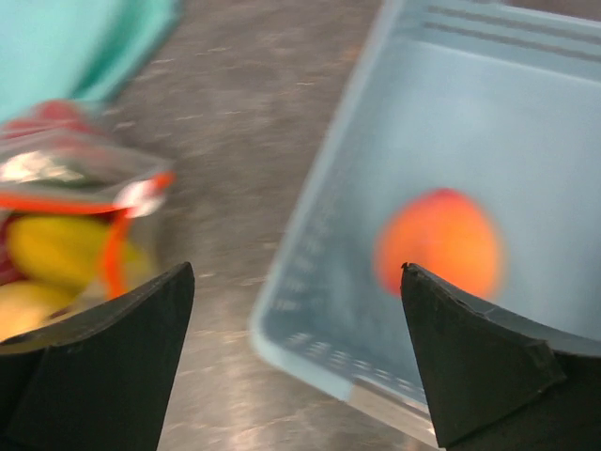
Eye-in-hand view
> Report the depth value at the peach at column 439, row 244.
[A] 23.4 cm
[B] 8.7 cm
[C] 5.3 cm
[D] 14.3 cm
[A]
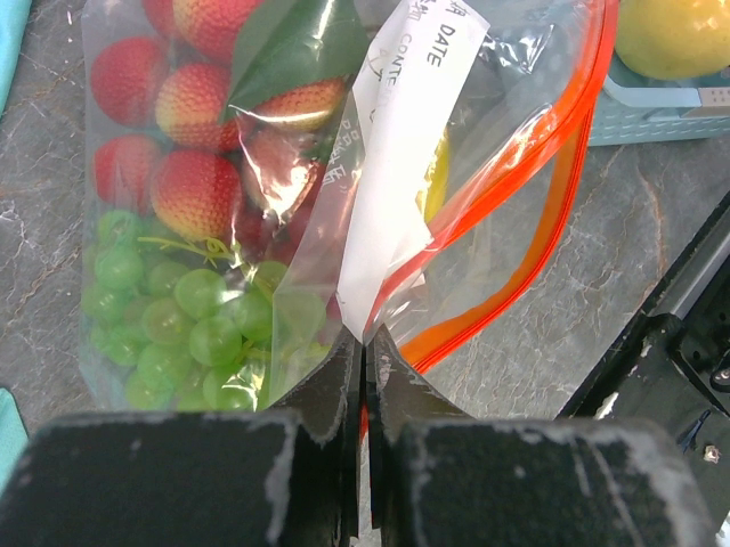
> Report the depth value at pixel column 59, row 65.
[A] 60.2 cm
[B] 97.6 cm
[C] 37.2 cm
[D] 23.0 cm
[D]
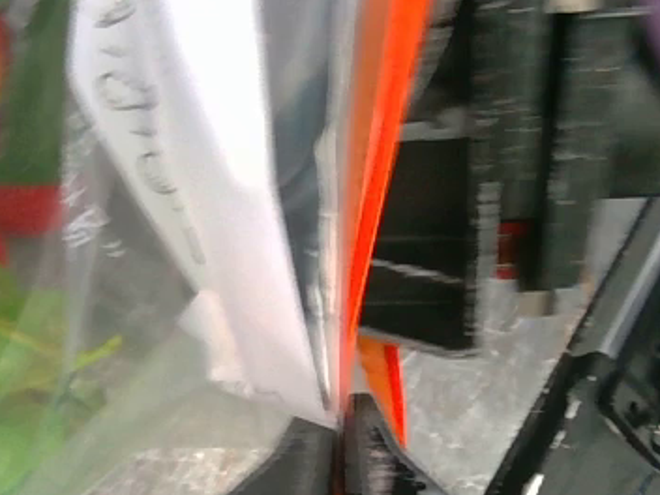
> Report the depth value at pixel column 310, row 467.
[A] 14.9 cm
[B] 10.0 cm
[B]
